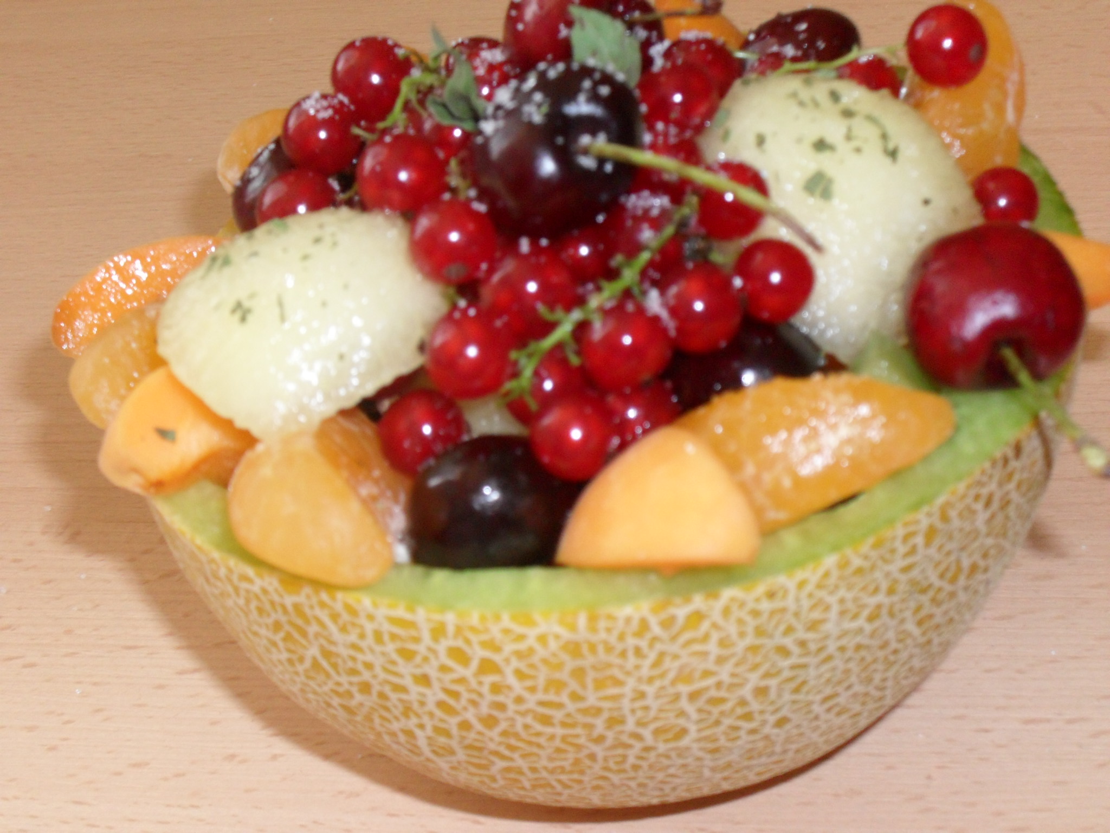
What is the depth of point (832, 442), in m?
0.220
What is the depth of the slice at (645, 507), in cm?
23.9
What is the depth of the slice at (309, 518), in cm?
24.6
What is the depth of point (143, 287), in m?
0.274
